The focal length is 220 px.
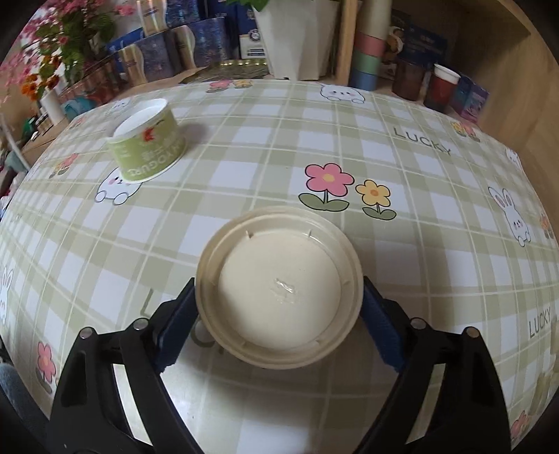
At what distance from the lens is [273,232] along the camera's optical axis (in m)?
0.128

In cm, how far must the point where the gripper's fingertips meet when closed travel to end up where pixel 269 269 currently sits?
1.8

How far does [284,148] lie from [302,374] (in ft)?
0.595

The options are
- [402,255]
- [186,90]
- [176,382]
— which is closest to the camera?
[176,382]

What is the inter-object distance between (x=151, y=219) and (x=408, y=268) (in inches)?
7.72

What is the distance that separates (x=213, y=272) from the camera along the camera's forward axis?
11.4 centimetres

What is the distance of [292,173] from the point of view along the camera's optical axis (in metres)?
0.175

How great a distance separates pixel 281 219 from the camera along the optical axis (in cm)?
12.6

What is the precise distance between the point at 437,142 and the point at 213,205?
0.953 ft

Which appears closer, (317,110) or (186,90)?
(317,110)

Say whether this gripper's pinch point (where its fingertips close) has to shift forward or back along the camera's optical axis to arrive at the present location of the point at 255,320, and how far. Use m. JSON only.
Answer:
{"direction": "back", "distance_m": 0.026}

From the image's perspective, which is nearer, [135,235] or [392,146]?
[135,235]

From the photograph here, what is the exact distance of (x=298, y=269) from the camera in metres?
0.116

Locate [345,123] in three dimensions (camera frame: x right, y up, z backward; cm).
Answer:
(7.7, 11.7, -22.5)

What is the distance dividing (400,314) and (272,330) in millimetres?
62

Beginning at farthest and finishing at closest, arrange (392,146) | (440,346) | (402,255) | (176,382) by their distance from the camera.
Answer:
(392,146) > (402,255) > (176,382) > (440,346)

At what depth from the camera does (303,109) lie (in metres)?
0.243

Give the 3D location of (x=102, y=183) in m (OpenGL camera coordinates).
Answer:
(-0.200, 0.045, -0.178)

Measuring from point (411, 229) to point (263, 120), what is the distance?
0.191 m

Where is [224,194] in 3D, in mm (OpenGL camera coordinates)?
(-43, 23, -163)

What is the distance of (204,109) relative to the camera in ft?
0.828

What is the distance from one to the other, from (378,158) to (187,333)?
0.212 meters

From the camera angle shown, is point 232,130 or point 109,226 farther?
point 232,130

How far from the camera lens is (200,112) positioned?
24.8 centimetres

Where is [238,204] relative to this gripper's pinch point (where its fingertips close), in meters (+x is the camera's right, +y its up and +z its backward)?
(-0.032, 0.051, -0.028)

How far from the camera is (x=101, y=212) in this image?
0.155m

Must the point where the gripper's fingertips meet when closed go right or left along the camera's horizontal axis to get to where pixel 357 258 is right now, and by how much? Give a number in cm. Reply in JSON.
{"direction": "right", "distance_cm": 4.0}
